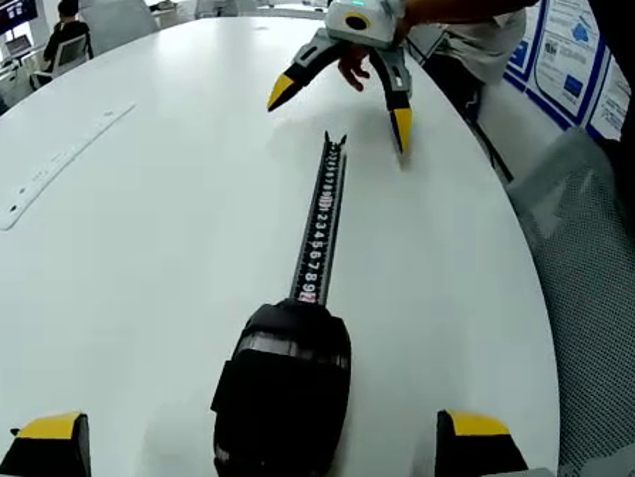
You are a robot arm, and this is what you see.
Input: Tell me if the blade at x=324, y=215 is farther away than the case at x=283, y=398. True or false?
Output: True.
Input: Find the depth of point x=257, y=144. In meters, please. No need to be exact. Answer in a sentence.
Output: Seen from the camera, point x=257, y=144 lies at a depth of 0.33 m.
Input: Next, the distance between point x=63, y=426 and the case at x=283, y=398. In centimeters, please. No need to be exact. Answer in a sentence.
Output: Going straight from point x=63, y=426 to the case at x=283, y=398 covers 8 cm.
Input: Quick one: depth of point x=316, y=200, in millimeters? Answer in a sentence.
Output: From where the picture was taken, point x=316, y=200 is about 275 mm away.
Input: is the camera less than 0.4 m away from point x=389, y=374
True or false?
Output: True.
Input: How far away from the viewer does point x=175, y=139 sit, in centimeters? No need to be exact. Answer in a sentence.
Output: The distance from the camera to point x=175, y=139 is 33 cm.
